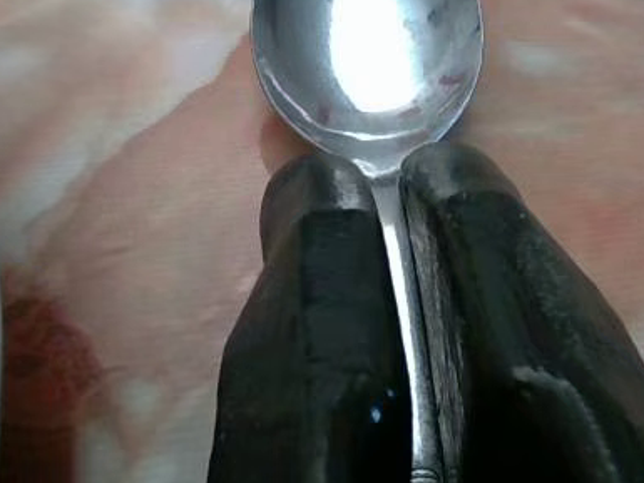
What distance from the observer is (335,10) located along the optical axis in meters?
0.122

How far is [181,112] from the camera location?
0.416 feet

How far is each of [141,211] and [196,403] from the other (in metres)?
0.036

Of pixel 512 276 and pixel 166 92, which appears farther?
pixel 166 92

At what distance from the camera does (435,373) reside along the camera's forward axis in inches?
3.24

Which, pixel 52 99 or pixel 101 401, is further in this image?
pixel 52 99

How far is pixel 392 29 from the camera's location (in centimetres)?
12.2

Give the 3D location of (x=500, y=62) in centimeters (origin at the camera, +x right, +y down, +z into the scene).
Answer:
(3.6, -3.6, 13.5)

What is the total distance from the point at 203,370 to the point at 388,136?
53 millimetres

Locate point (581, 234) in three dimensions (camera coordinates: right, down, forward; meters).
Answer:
(0.043, -0.001, 0.112)

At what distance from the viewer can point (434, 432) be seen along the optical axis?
0.081 meters

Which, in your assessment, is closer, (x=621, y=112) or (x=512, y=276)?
(x=512, y=276)

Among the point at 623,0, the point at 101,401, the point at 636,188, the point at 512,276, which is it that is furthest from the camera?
the point at 623,0

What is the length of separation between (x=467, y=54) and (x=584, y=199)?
34mm

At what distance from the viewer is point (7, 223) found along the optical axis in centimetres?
11.3

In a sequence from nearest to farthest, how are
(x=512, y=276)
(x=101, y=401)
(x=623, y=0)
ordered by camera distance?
(x=512, y=276) → (x=101, y=401) → (x=623, y=0)

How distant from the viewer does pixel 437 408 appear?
0.082 meters

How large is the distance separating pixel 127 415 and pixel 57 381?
0.47 inches

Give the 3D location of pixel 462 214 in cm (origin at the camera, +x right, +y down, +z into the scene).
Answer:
(1.7, -0.3, 8.2)

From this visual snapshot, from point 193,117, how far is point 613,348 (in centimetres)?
8.5

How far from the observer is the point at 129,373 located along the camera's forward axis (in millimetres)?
98

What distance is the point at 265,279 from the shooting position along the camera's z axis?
89mm

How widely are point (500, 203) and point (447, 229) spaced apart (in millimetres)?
11
